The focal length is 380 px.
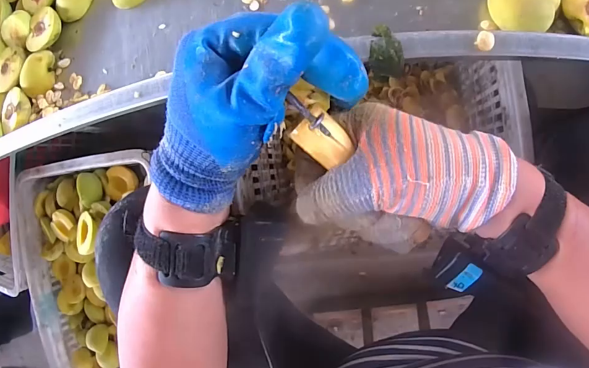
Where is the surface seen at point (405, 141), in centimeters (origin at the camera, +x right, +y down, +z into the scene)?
(6.0, -2.4, 20.0)

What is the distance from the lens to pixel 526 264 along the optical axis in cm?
20.6

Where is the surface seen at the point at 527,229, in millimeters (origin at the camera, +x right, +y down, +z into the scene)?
(141, 25, 199)

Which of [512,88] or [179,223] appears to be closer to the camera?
[179,223]

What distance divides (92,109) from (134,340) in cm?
22.2

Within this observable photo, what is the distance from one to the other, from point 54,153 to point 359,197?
26.72 inches

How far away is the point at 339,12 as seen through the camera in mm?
324

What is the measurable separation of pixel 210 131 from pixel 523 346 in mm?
335

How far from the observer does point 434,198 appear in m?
0.197

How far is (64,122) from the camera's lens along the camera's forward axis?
1.097 ft

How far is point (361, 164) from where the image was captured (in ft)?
0.669

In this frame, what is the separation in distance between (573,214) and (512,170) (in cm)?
5.8

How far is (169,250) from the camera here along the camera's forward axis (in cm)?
22.1

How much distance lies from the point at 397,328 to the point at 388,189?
613 mm

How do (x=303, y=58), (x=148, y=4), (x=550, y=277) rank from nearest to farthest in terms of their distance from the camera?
1. (x=303, y=58)
2. (x=550, y=277)
3. (x=148, y=4)

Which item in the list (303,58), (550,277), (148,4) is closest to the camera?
(303,58)

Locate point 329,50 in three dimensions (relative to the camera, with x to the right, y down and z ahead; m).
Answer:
(0.016, -0.066, 0.179)

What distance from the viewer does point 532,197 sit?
0.649ft

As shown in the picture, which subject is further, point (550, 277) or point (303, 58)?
point (550, 277)

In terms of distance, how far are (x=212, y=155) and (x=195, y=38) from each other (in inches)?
2.44

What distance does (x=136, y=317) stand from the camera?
0.753ft

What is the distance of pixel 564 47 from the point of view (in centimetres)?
23.2
